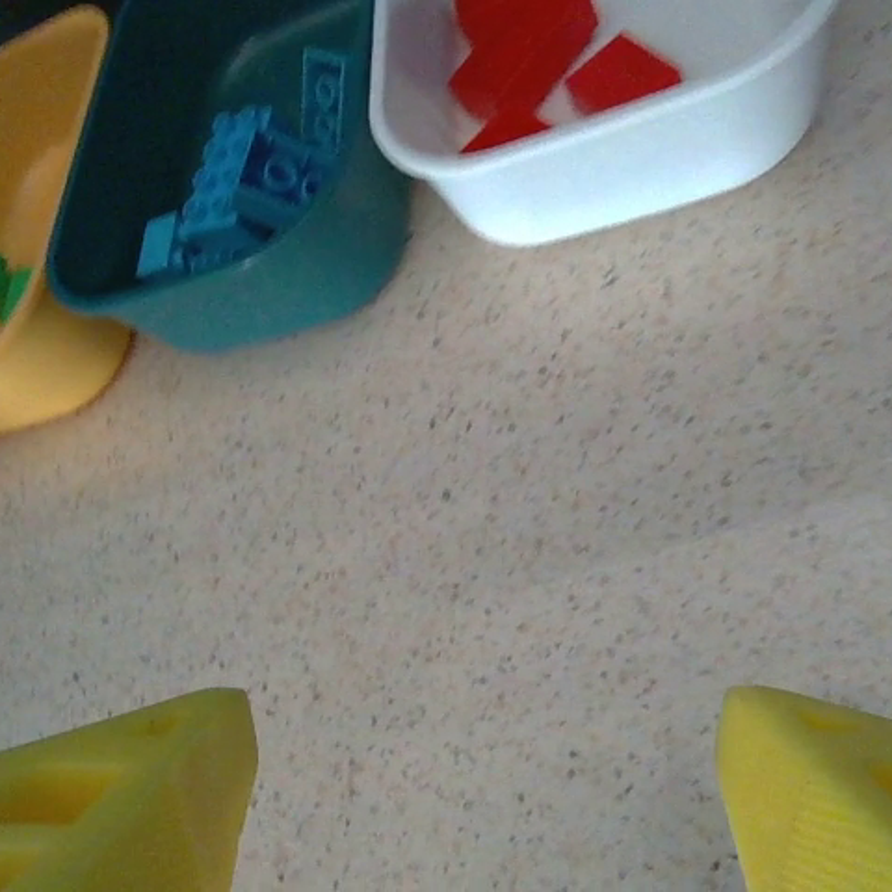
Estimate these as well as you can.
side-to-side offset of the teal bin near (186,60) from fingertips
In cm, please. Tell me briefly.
Close to 16.8 cm left.
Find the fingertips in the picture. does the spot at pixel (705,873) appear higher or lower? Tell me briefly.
In the picture, the spot at pixel (705,873) appears lower than the fingertips.
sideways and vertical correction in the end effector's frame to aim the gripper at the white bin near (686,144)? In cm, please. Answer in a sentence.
To line the gripper up with the white bin near (686,144) in its own frame, it should move 6.7 cm right and 5.9 cm up.
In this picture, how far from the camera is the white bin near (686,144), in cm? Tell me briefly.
Somewhere near 23.3 cm.
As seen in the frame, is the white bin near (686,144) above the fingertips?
Yes.
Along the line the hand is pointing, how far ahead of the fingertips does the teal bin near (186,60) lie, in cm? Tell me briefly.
40.4 cm.
